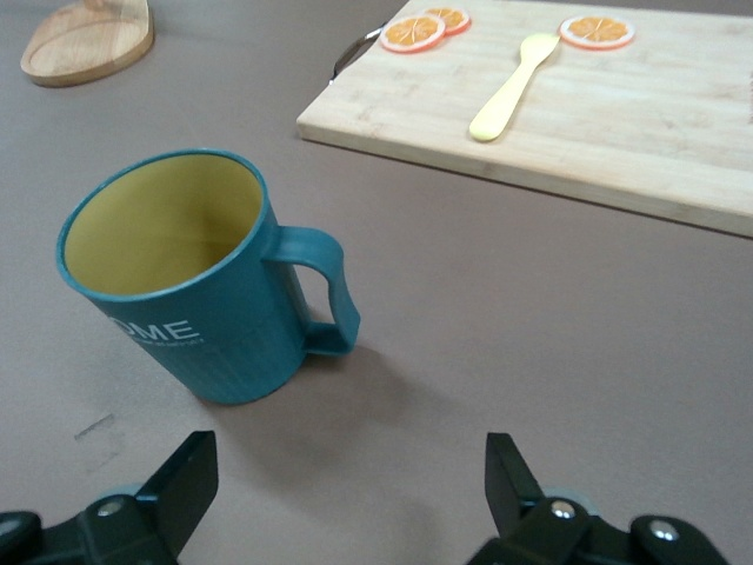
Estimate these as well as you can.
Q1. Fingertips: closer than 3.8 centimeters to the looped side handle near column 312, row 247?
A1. no

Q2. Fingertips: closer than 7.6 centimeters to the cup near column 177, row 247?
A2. no

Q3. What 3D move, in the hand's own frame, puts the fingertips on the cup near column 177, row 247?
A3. 9.4 centimeters left / 7.6 centimeters up / 7.6 centimeters forward

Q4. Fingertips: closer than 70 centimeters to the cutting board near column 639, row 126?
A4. yes

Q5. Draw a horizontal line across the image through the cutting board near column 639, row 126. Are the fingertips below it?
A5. yes

